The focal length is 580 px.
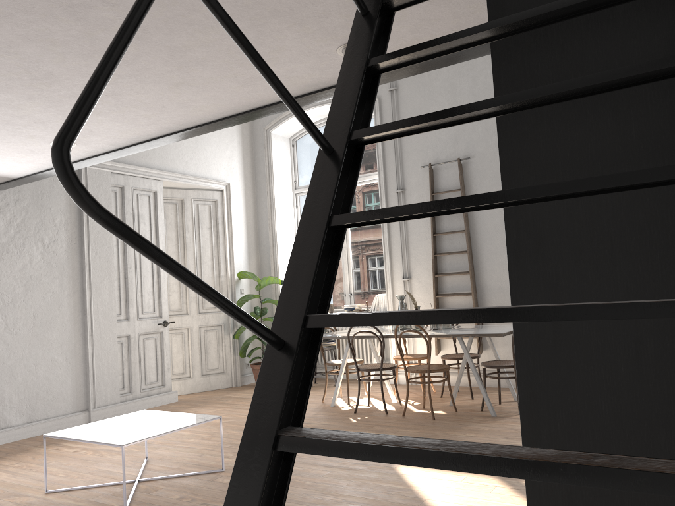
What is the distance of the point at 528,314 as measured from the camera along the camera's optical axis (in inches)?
37.4

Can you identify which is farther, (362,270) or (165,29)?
(362,270)

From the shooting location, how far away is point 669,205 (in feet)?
4.85

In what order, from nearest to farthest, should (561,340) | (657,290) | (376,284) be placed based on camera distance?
(657,290)
(561,340)
(376,284)

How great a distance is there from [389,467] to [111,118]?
301 centimetres

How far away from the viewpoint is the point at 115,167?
22.7 feet

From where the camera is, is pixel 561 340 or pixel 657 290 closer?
pixel 657 290

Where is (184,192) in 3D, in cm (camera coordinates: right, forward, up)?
(-212, 810, 91)

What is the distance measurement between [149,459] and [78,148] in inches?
98.6

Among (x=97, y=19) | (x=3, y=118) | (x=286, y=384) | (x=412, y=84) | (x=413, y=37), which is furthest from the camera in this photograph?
(x=412, y=84)

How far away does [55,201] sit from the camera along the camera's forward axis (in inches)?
246

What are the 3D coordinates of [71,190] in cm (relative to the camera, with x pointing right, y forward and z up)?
(-37, 82, 10)

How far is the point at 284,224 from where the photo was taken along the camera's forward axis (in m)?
8.96

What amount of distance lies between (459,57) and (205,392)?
6147 millimetres

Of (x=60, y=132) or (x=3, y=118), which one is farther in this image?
(x=3, y=118)

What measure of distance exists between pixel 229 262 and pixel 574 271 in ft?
23.4

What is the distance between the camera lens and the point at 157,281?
7.34m

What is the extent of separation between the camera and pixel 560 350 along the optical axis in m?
1.61

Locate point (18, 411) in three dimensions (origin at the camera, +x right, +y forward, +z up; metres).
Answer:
(-3.12, 5.73, -1.50)

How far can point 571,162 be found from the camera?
1.60 metres

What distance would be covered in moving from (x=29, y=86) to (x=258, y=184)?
5.82m

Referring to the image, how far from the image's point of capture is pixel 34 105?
138 inches

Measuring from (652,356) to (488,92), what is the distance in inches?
240
